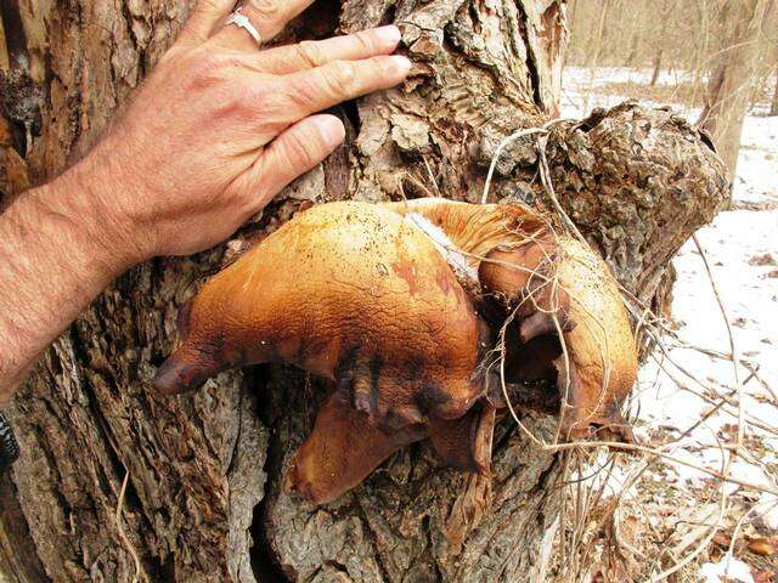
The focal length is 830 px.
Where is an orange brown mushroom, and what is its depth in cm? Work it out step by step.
Position in the image: (415, 330)
Opposite edges: (181, 330), (630, 330)
Apparent span = 630 - 181 = 449 px
True span ≈ 24.0 cm
Depth = focal length · true span / apparent span = 830 · 24.0 / 449 = 44.4 cm
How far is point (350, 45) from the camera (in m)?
0.55
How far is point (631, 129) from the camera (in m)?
0.49
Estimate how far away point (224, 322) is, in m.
0.46
